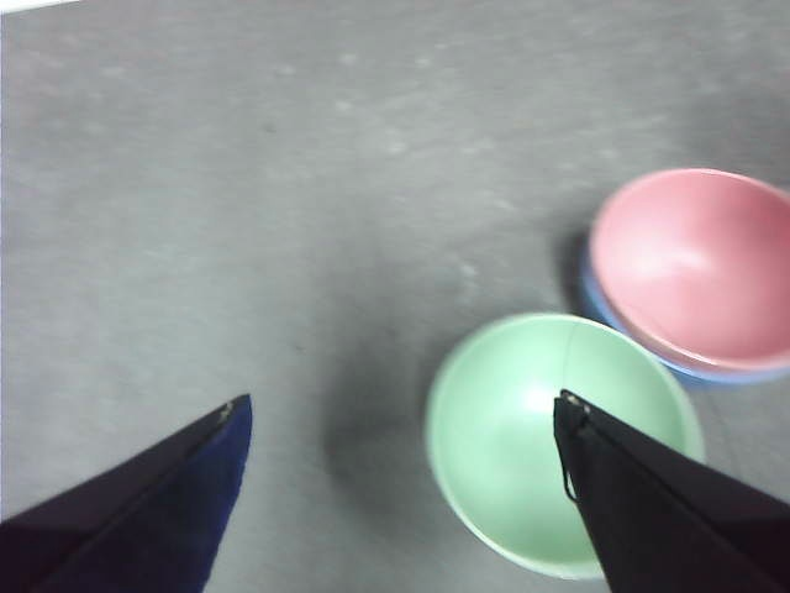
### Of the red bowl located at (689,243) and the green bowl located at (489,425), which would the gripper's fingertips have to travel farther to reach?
the red bowl

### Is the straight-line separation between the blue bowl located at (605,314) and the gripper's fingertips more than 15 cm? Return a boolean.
true

